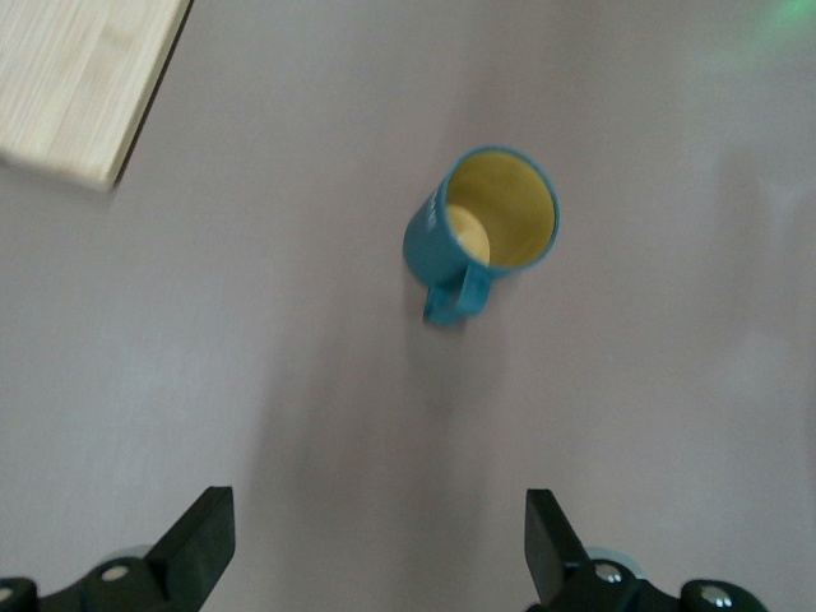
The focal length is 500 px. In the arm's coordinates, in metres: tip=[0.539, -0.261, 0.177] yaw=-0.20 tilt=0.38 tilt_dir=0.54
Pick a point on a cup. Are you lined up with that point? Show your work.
Cup: at (485, 236)
Spot straight below the gripper: (323, 444)
Error right in the picture: about 0.117 m
Error up in the picture: about 0.149 m
Picture right, in the arm's axes = (cos(yaw), sin(yaw)) = (cos(-0.20), sin(-0.20)) = (0.980, -0.199)
Picture up, in the arm's axes = (-sin(yaw), cos(yaw)) = (0.199, 0.980)
Move = error right * picture right + error up * picture up = 0.117 * (0.980, -0.199) + 0.149 * (0.199, 0.980) = (0.144, 0.123) m
New position = tip + move = (0.539, -0.261) + (0.144, 0.123) = (0.683, -0.138) m
Distance to move = sqrt(0.144^2 + 0.123^2) = 0.189 m
Lined up (within 0.02 m)? 0.189 >= 0.02, so no
